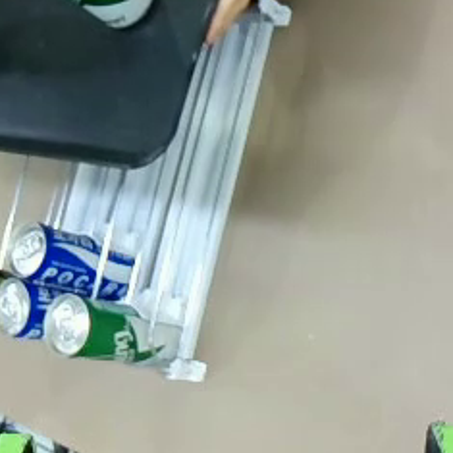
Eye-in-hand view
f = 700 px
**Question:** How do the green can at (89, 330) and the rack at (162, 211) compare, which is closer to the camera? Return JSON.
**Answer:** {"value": "green can"}

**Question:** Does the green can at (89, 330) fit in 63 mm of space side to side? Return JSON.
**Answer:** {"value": true}

